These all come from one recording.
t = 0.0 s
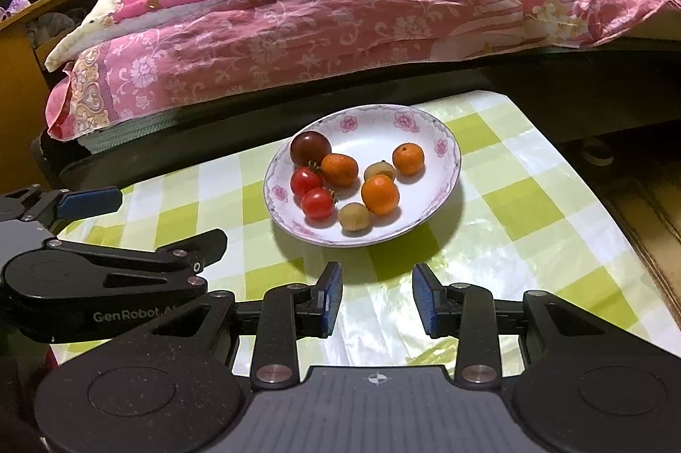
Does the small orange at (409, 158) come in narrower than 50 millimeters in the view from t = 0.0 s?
yes
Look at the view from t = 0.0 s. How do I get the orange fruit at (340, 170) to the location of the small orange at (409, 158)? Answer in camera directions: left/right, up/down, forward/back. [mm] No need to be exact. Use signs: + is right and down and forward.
+64, -11, +1
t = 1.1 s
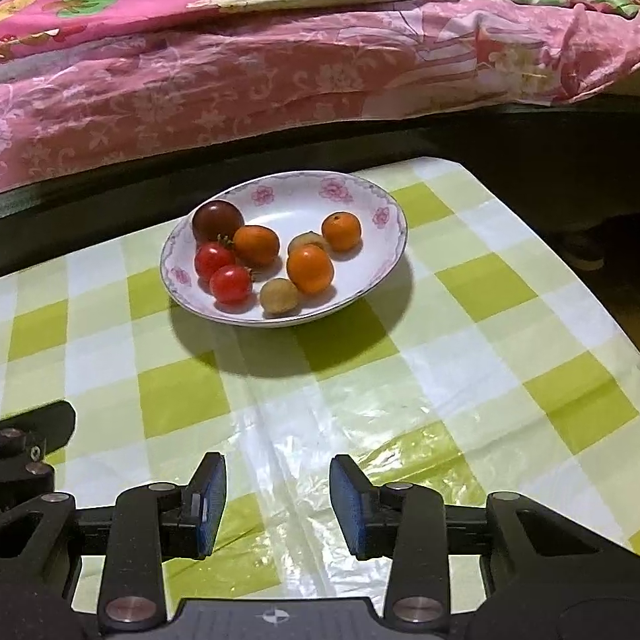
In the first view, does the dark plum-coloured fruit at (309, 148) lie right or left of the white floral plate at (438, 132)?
left
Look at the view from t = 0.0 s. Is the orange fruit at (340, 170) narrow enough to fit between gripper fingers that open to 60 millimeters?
yes
